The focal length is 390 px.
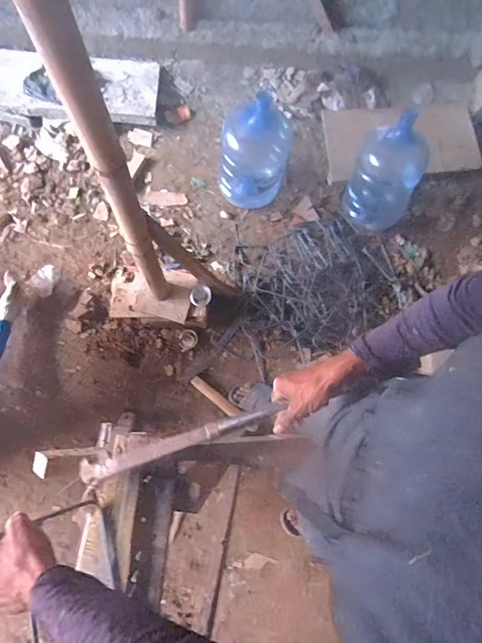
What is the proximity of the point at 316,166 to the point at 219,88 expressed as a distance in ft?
2.17

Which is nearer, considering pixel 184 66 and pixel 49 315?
pixel 49 315

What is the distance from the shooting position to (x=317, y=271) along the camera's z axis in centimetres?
174.4

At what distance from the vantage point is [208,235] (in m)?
1.81

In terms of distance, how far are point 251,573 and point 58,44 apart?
159.1 cm

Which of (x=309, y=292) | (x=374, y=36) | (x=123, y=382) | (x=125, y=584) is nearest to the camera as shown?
(x=125, y=584)

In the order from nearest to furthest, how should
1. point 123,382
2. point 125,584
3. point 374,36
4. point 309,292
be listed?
point 125,584, point 123,382, point 309,292, point 374,36

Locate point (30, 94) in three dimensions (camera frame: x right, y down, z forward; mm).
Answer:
(-1031, -1109, 1923)

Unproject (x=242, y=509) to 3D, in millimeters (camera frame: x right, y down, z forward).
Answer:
(6, 706, 1477)

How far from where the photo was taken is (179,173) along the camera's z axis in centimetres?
186.7

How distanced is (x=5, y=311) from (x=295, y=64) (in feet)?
6.03

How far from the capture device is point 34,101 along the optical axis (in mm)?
1934

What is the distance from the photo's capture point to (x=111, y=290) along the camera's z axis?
1631mm

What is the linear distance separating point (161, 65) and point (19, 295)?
53.42 inches

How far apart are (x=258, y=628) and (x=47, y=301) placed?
1479 millimetres

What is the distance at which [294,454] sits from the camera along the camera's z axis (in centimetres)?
152.3

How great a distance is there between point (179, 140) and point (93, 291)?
2.912 feet

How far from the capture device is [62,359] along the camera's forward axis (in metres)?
1.58

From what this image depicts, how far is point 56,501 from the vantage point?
138.2 cm

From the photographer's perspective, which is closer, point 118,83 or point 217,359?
point 217,359

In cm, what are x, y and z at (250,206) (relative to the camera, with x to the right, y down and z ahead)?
(4.5, -55.4, 188.7)

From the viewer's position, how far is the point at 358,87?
2.15m

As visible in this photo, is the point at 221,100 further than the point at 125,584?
Yes
